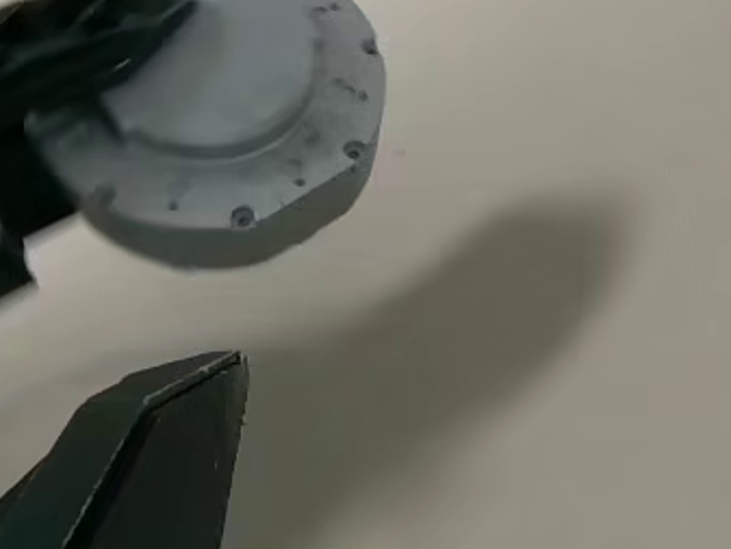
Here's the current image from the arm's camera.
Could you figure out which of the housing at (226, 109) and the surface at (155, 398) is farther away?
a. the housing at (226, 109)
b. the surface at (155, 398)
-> a
